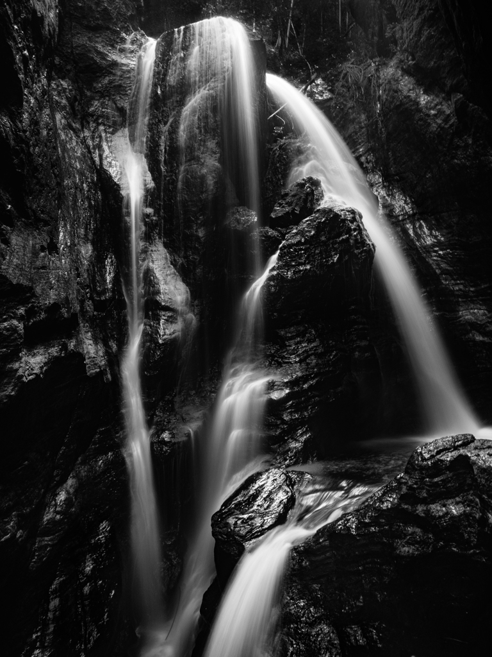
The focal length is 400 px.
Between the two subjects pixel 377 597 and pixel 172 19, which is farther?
pixel 172 19

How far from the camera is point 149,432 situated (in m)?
6.76

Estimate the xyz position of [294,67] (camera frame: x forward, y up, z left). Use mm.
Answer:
(13086, 8620, -1597)

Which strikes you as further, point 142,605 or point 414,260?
point 414,260

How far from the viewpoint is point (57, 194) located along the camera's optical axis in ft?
21.7

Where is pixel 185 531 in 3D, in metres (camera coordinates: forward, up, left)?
(6.28, -3.21, 0.96)

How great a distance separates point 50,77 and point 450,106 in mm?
8691

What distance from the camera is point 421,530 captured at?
3.87 m

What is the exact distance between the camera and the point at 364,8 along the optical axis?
11.7 meters

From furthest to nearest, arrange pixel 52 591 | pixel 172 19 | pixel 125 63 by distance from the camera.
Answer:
pixel 172 19 → pixel 125 63 → pixel 52 591

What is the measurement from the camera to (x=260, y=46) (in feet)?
34.5

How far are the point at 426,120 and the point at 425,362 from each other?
18.7 feet

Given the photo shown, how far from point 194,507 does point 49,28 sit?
9886 millimetres

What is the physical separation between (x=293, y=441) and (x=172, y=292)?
142 inches

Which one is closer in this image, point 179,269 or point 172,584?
point 172,584

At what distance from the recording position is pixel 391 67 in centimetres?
1035

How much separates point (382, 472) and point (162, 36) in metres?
11.7

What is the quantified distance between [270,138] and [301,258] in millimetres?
4938

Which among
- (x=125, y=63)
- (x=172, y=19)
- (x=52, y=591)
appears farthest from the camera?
(x=172, y=19)

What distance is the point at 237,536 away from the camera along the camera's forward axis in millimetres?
4820

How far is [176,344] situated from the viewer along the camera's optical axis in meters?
7.32

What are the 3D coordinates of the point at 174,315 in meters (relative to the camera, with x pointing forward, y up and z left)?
(7.49, 0.24, 1.35)

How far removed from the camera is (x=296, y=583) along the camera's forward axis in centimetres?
417
